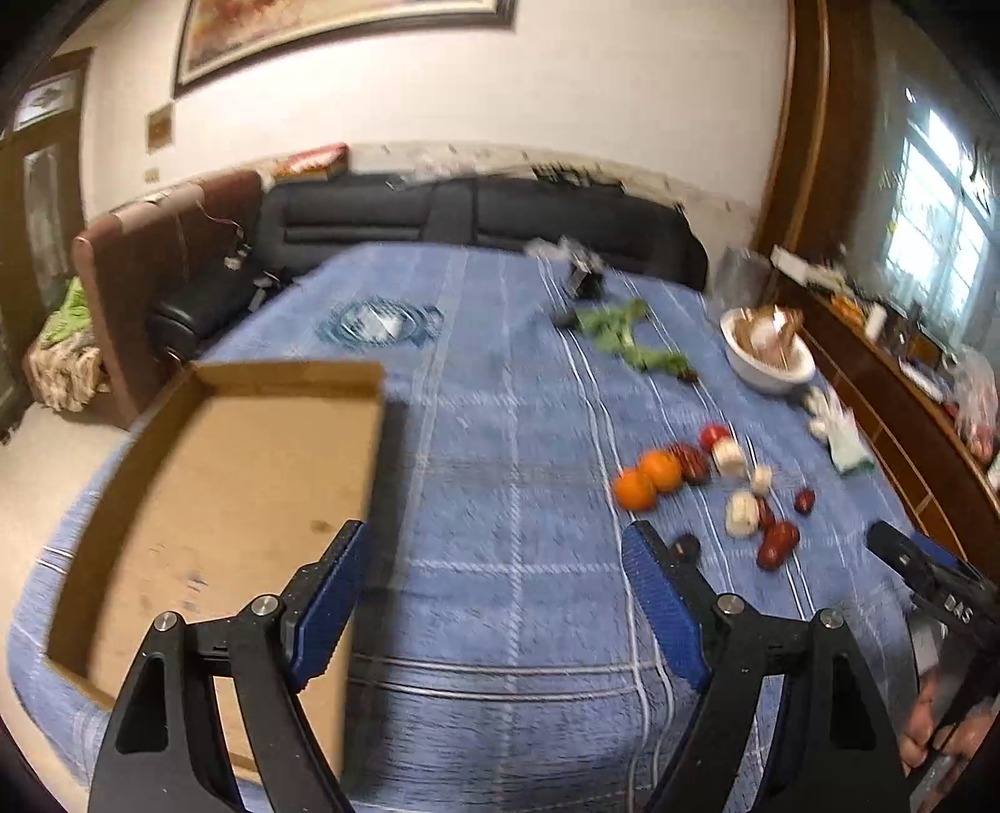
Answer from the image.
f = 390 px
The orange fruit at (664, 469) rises 2.4 centimetres from the work surface.
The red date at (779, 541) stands 2.4 centimetres high.
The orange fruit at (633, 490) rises 2.2 centimetres from the work surface.
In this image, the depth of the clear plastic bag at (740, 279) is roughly 49.0 centimetres.
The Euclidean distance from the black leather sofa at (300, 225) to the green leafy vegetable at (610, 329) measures 141.7 centimetres.
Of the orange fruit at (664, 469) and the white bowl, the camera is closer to the orange fruit.
